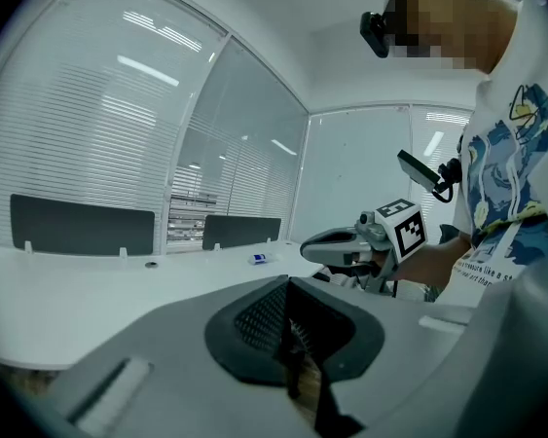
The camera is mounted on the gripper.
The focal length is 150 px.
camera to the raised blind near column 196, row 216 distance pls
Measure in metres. 0.878 m
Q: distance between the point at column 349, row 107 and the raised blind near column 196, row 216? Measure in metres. 1.815 m
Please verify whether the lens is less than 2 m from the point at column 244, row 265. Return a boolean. True
